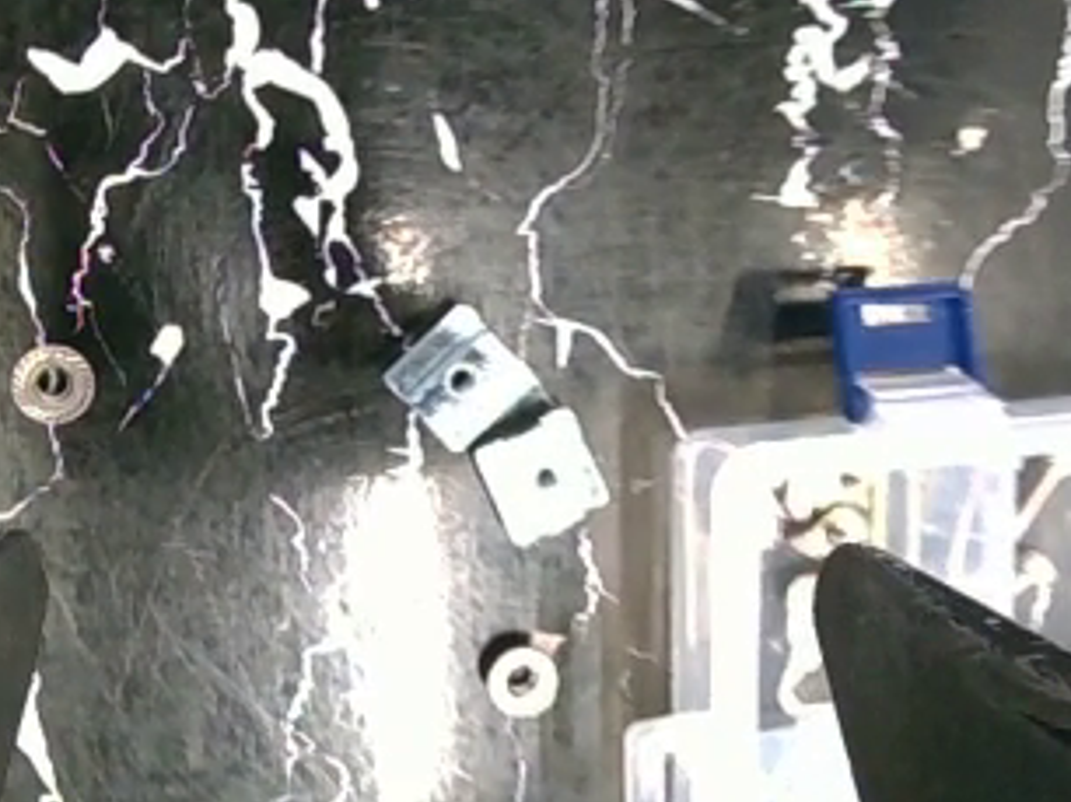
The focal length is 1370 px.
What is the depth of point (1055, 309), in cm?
27.0
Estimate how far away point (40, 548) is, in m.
0.236
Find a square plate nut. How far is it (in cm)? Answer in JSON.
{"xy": [547, 485], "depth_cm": 24.6}
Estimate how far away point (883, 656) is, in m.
0.131
